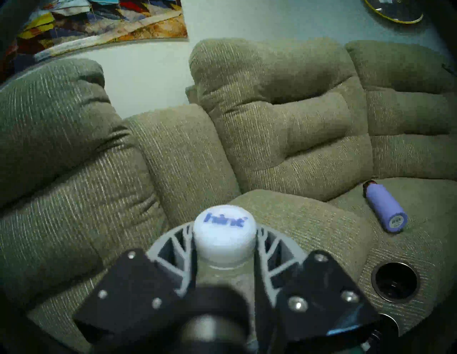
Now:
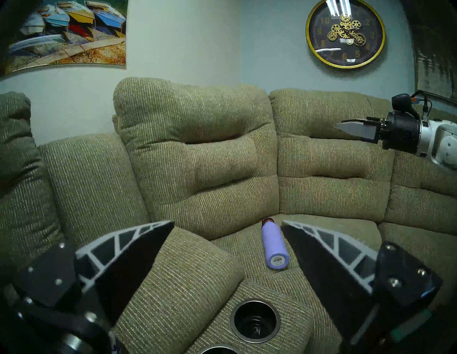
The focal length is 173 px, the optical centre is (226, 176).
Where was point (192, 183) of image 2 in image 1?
[285, 145]
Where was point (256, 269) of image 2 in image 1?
[373, 233]
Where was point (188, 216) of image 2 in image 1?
[284, 182]
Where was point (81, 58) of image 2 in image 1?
[142, 34]
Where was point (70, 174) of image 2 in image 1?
[162, 145]
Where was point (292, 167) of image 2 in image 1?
[383, 124]
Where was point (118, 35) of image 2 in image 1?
[174, 8]
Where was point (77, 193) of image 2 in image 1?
[171, 164]
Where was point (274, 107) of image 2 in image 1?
[354, 59]
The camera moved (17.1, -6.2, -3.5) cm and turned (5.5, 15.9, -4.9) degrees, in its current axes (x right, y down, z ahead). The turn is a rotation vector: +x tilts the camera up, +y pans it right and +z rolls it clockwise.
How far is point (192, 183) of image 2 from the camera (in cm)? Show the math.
Match in image 1: (285, 145)
Lens distortion: small
With the camera's turn undone = (285, 145) rotated by (-5.5, -15.9, 4.9) degrees = (236, 166)
Disparity in x = 236 - 192 = 44 px
Pixels from centre = 236 - 226 = 10 px
Depth = (focal length * move right - pixels from centre * move ahead) / disparity = (173 * 17.1 - 10 * (-3.5)) / 44 = (2958.3 - (-35)) / 44 = 2993.3 / 44 = 68.0 cm
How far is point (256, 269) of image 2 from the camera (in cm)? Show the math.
Match in image 1: (373, 233)
Lens distortion: too large to triangulate
Depth ~ 54.0 cm
